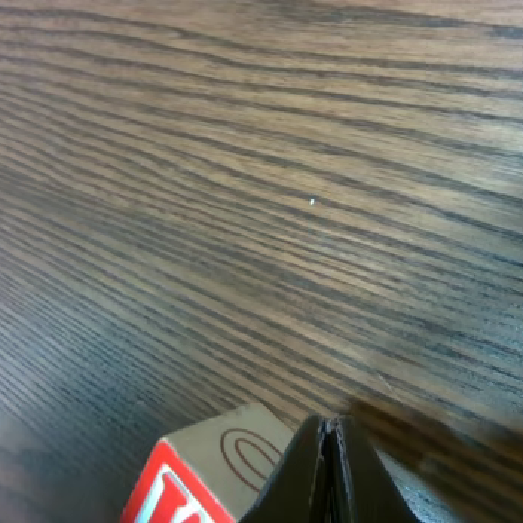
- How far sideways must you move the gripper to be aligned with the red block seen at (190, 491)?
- 1.0 inches to the left, roughly.
